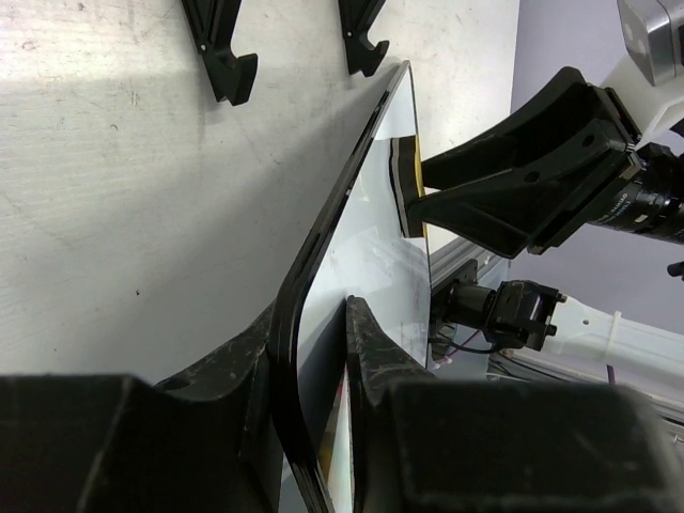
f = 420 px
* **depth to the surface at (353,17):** 13.0 inches.
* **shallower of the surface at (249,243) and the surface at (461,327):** The surface at (249,243).
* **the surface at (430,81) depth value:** 18.5 inches.
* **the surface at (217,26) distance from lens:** 9.0 inches.
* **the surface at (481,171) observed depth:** 11.6 inches.
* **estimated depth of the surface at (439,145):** 20.6 inches.
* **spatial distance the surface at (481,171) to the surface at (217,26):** 7.6 inches.
